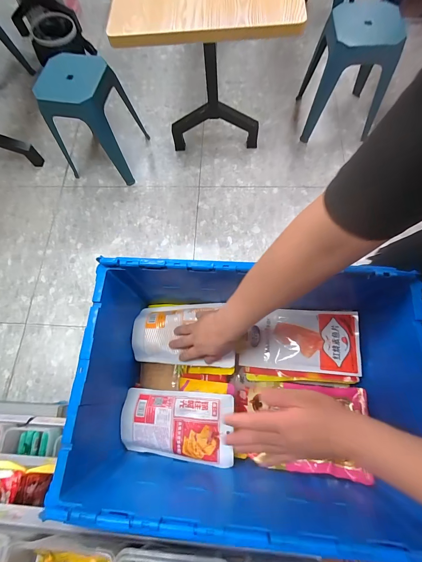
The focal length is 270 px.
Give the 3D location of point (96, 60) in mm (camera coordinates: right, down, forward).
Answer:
(-479, -922, 1126)

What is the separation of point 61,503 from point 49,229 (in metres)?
1.32

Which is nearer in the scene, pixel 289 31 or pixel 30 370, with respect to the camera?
pixel 289 31

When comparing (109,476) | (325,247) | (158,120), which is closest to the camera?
(325,247)

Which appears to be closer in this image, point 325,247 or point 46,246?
point 325,247

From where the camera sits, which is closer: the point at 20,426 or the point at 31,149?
the point at 20,426

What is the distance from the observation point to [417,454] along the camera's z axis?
0.30m

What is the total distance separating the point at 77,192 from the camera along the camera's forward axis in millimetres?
1423

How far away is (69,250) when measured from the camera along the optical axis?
4.471 feet

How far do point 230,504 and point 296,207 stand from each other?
4.022 ft

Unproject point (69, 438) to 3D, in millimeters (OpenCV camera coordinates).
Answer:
(-223, 249, 426)

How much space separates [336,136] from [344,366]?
1.34 metres

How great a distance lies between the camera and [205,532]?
1.212ft

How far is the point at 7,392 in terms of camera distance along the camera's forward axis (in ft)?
3.85

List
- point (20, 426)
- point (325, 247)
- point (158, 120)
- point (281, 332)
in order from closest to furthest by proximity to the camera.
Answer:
point (325, 247) → point (281, 332) → point (20, 426) → point (158, 120)

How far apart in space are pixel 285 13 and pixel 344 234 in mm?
859

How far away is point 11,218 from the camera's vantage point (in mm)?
1357

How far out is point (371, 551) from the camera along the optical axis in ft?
1.16

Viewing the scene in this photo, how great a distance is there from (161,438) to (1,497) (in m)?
0.41

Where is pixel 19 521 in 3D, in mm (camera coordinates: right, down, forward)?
(-339, 426, 478)

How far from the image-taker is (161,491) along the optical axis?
458 millimetres

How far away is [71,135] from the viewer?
60.26 inches

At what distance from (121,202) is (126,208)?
0.05 metres
